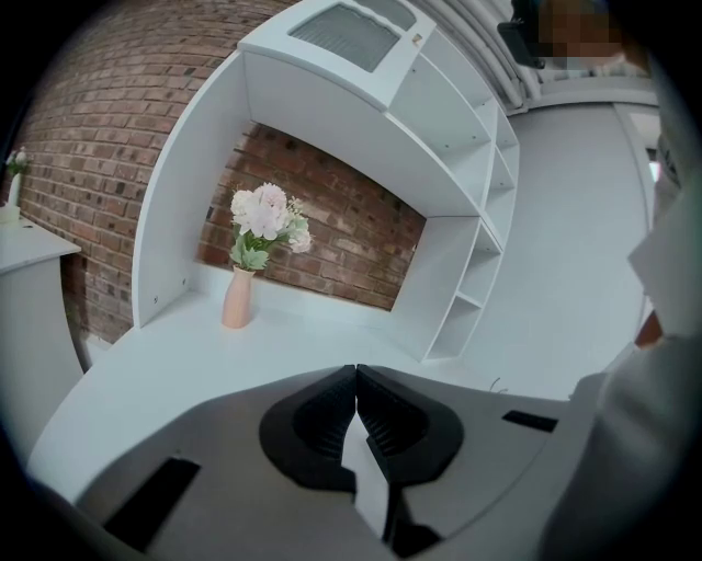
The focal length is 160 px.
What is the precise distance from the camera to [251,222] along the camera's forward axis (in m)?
0.213

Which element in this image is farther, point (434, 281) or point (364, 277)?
point (364, 277)

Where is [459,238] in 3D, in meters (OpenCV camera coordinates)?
(0.342, -0.145, 0.481)

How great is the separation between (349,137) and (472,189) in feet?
1.391

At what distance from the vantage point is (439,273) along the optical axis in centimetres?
52.0

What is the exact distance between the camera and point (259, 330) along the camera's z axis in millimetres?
344

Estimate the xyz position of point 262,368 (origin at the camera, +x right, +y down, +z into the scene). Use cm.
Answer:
(-15.6, 14.8, 24.5)

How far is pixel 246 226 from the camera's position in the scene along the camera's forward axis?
0.706 ft

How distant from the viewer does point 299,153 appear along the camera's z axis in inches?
17.47

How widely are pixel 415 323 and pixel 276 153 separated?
72.5cm

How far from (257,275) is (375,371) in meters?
0.525

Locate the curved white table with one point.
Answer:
[165,361]

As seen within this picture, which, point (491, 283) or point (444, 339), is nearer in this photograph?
point (491, 283)

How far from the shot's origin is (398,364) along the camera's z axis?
0.434m

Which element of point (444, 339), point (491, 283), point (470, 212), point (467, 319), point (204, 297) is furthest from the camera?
point (444, 339)

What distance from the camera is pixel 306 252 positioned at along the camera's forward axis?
549 mm

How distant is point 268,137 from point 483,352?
1.156 meters

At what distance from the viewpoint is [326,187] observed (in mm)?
513
